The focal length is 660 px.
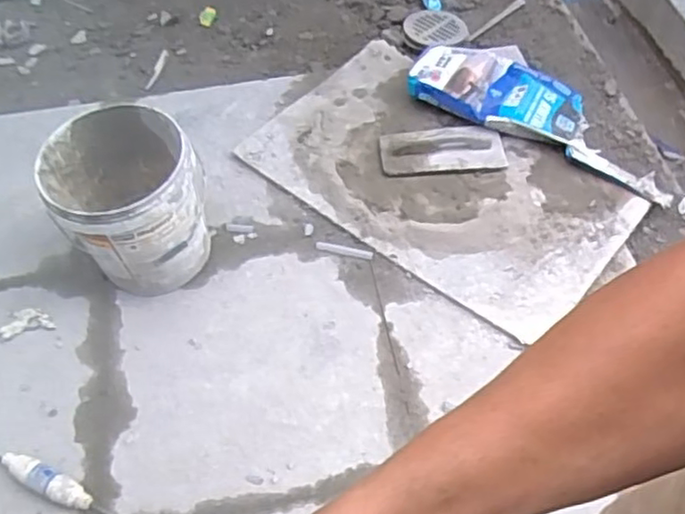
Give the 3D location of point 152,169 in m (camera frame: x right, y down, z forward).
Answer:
(-0.413, -0.189, 1.430)

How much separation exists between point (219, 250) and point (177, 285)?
0.427 ft

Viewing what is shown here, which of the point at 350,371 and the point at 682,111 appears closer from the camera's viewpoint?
the point at 350,371

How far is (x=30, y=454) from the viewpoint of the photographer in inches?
47.62

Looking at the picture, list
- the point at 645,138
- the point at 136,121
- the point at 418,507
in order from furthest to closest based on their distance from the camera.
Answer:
the point at 645,138
the point at 136,121
the point at 418,507

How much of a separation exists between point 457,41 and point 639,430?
5.809 ft

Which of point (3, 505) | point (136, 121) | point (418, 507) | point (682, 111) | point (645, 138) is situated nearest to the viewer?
point (418, 507)

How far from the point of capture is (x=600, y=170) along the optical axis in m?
1.610

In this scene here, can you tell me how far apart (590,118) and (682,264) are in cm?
161.6

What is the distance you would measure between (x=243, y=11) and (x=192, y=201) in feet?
3.242

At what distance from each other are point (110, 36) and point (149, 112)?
79.9 cm

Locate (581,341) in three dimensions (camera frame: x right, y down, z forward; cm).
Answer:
(10.6, 3.7, 29.0)

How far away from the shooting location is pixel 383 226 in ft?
5.000

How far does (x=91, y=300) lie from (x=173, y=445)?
391 millimetres

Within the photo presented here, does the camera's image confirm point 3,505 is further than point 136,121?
No

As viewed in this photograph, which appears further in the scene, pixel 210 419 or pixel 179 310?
pixel 179 310

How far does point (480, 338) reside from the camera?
1370 millimetres

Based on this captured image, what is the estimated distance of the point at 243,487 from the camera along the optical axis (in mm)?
1188

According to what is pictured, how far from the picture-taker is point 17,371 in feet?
4.311

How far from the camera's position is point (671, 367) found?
0.278 metres

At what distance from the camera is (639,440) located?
0.921ft

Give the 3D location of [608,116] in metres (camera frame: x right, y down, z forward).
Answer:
(0.734, -0.387, 1.810)

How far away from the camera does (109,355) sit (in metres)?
1.346
